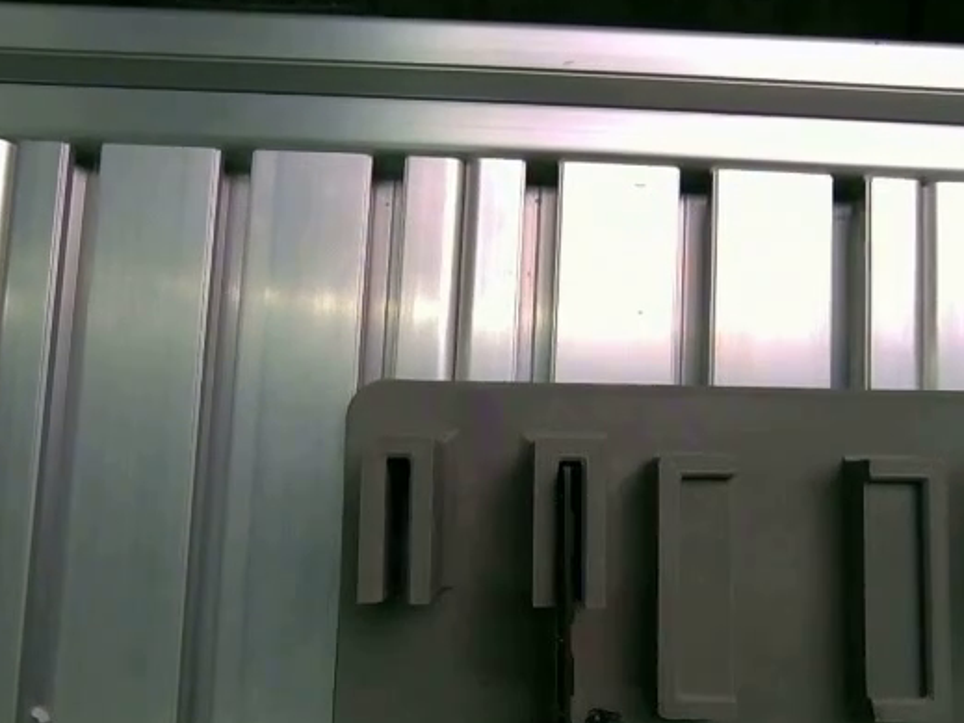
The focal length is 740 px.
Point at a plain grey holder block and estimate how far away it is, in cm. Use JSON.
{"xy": [695, 551], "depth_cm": 16.8}
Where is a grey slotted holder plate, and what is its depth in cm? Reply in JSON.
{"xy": [810, 632], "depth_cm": 17.5}
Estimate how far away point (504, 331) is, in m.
0.185
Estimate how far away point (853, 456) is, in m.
0.177
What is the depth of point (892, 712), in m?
0.163
